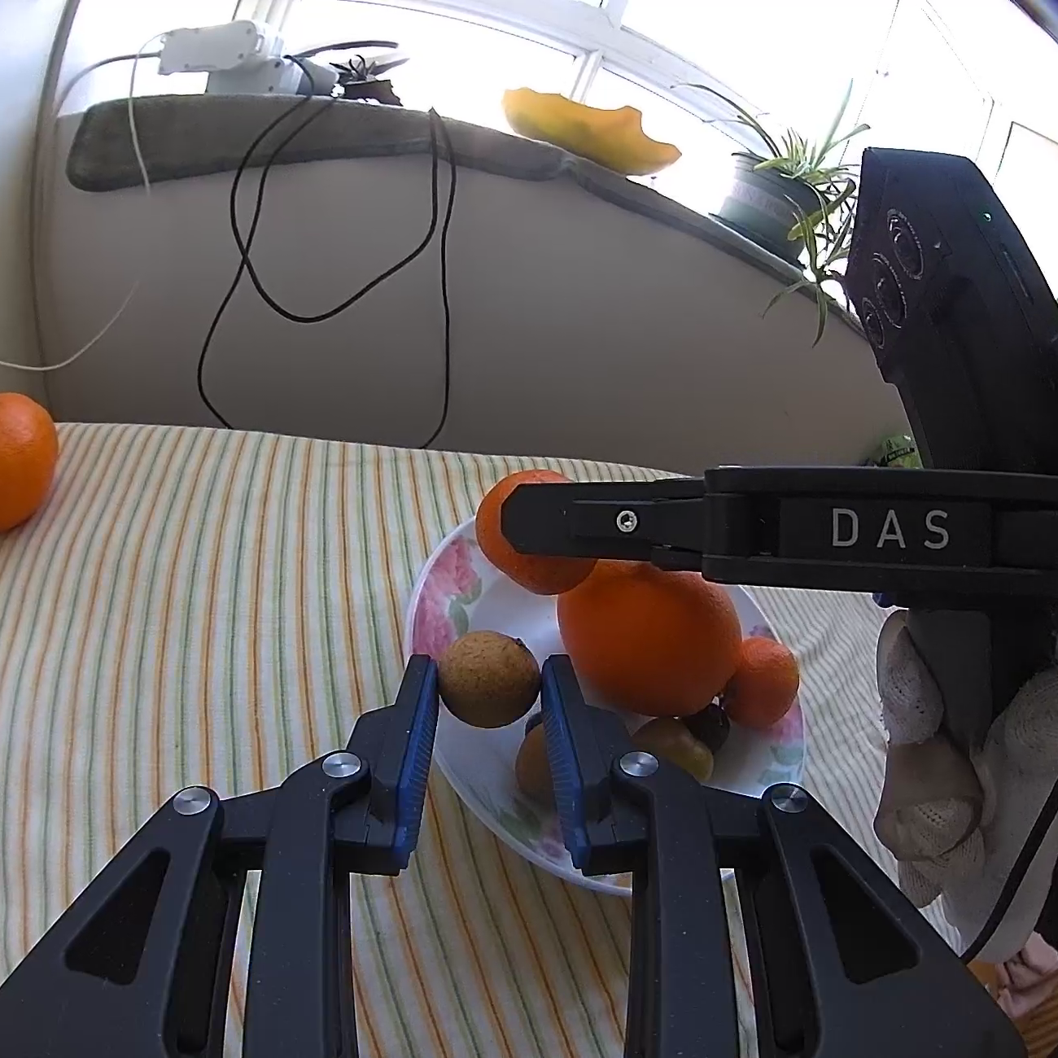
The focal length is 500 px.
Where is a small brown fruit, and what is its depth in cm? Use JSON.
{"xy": [488, 677], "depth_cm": 11.2}
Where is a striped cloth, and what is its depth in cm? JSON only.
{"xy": [173, 611], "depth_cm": 16.3}
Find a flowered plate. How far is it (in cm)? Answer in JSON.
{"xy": [435, 587], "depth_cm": 17.6}
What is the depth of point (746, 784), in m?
0.161
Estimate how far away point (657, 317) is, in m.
0.447
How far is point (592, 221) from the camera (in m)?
0.364
